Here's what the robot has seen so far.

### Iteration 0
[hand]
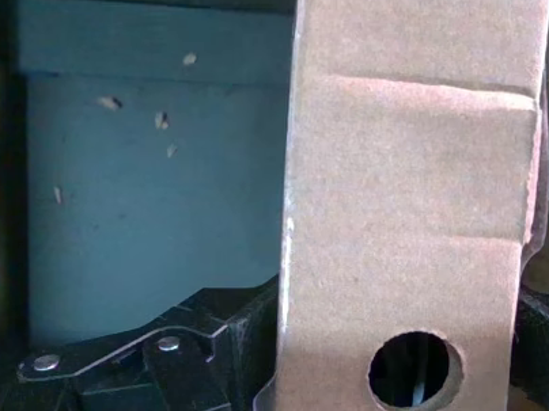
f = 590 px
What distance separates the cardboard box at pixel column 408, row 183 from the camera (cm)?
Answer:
Around 12.2 cm

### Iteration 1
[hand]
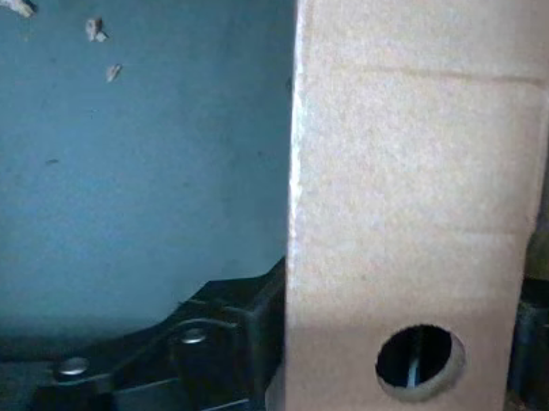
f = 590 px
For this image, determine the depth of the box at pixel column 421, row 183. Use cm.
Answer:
Around 12.1 cm
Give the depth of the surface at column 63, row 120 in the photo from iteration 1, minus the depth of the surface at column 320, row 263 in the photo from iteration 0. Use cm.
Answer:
15.4 cm
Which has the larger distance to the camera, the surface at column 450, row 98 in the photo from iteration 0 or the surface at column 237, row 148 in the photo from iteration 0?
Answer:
The surface at column 237, row 148 in the photo from iteration 0
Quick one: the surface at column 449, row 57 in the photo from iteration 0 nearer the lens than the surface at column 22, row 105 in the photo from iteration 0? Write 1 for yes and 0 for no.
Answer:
1
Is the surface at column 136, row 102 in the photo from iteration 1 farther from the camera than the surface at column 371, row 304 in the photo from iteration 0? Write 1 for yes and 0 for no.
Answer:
1
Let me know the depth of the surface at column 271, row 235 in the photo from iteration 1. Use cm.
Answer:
Around 29.3 cm
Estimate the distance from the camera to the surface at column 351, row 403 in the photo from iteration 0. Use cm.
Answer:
Around 12.7 cm
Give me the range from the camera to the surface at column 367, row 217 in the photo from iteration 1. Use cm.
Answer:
Around 12.3 cm
